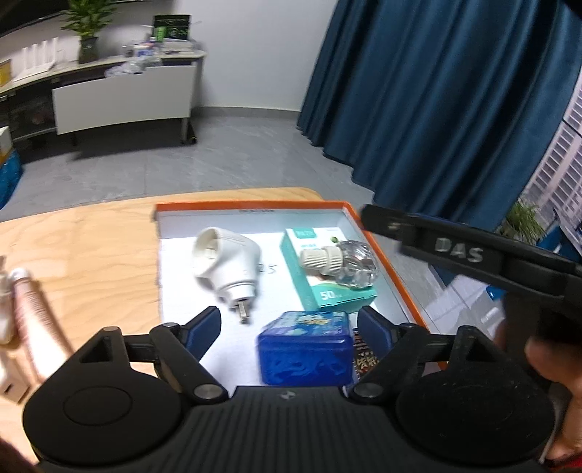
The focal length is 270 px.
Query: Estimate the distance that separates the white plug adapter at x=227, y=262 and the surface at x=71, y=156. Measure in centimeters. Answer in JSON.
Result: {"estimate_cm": 130.7}
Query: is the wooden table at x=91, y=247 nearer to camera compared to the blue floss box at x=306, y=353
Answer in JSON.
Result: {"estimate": false}
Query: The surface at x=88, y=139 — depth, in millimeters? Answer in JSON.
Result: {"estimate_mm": 1043}
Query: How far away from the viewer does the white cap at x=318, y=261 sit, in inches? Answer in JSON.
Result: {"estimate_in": 9.5}
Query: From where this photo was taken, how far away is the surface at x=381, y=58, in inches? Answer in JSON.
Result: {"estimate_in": 39.4}
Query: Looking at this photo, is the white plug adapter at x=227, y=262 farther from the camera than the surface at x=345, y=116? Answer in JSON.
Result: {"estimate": false}
